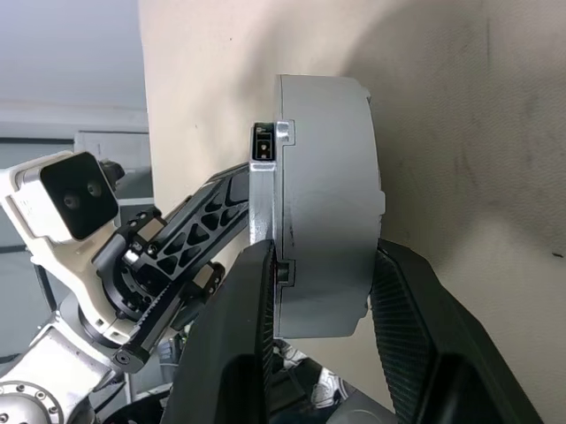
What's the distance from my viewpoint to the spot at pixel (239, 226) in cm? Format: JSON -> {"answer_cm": 16}
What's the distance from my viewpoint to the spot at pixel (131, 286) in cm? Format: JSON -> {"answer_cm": 16}
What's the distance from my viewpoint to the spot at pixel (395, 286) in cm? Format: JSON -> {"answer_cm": 7}
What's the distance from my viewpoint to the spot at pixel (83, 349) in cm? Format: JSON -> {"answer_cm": 19}
